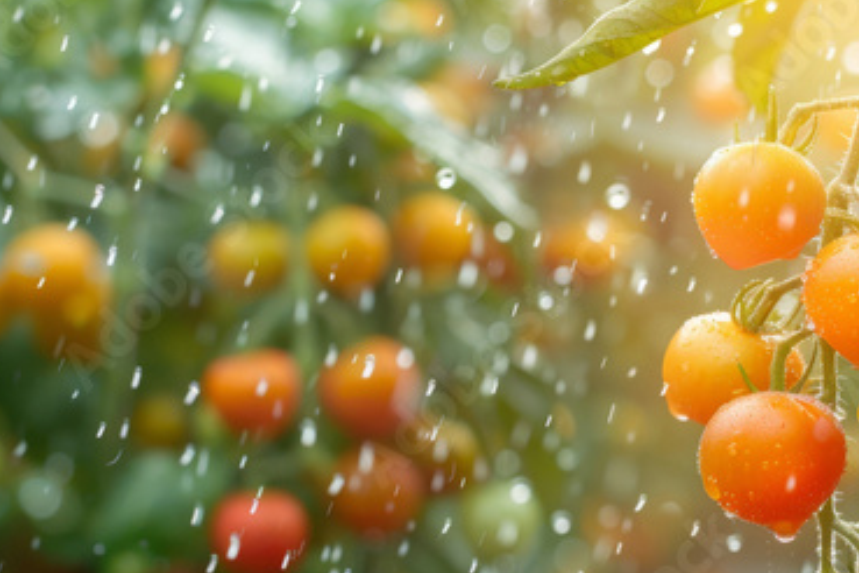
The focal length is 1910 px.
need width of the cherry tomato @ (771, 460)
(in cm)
That'd be about 3.0 cm.

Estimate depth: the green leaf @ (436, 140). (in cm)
The depth is 65.8 cm.

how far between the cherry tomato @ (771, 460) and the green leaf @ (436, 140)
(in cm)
approx 30.3 cm

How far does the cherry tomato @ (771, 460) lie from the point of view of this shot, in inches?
15.1 in from the camera.

